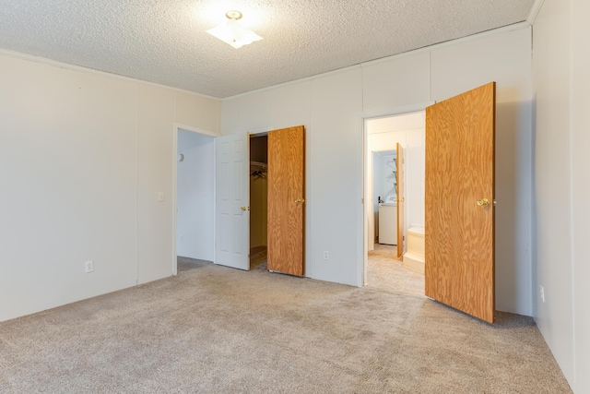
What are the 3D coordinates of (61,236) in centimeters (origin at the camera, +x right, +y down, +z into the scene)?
(-246, 42, 310)

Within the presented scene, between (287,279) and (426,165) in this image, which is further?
(287,279)

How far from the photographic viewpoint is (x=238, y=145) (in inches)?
175

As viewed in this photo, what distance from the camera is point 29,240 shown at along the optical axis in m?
2.87

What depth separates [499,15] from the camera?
2494 mm

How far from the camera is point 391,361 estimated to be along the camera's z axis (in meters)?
1.97

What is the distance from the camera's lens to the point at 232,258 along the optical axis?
4.51m

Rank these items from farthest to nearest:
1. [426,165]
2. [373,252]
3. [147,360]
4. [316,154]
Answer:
[373,252] > [316,154] > [426,165] > [147,360]

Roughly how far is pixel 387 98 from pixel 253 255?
3.59 m

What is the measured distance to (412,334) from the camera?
234cm

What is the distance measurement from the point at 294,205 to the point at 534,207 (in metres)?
2.52

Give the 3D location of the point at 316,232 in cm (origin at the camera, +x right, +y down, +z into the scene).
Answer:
(28, 46, 386)

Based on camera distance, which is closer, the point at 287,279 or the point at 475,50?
the point at 475,50

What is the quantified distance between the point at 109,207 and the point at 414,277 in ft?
13.0

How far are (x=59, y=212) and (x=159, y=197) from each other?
3.63 feet

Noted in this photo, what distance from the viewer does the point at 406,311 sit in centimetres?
279

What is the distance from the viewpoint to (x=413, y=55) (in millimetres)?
3164

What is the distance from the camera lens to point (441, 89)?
3031 millimetres

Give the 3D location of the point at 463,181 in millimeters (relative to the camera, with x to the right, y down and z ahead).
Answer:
(1517, -141, 2650)

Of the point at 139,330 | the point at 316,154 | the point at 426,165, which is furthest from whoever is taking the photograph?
the point at 316,154

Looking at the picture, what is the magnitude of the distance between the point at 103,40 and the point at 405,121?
4.53m

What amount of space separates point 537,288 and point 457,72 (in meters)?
2.09

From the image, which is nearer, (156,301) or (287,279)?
(156,301)
